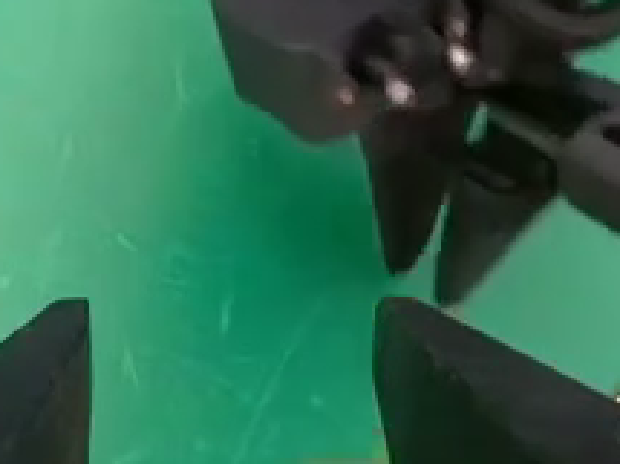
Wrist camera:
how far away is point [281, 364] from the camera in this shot Somewhere near 0.332 metres.
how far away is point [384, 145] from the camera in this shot Somewhere near 0.297 metres.
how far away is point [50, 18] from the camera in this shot Somewhere near 0.352 metres.
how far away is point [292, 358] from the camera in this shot Somewhere near 0.334 metres.
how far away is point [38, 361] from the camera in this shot Somewhere near 0.085 metres.
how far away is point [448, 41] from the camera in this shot Somewhere near 0.234 metres.
